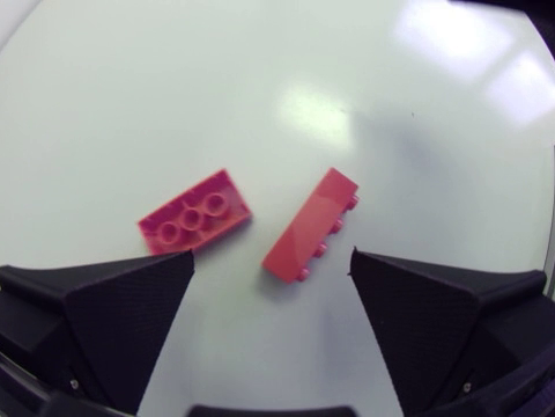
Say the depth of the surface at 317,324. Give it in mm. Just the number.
156
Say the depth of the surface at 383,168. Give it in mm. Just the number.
171
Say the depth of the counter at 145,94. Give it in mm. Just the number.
179
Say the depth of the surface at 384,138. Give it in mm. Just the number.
174
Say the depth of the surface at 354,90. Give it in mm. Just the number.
180
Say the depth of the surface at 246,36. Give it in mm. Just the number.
187
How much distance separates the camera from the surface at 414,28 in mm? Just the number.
193
